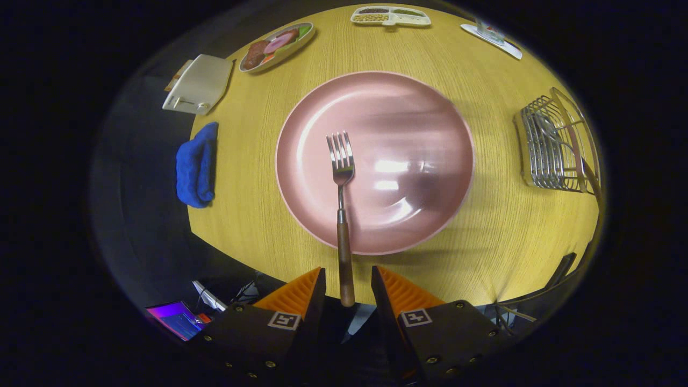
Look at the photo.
Question: At which pixel can you see a pink plate, and how far away, in inches? If something is missing from the image, reply none.
Answer: (419, 129), 6.0 in

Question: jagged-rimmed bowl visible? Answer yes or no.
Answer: no

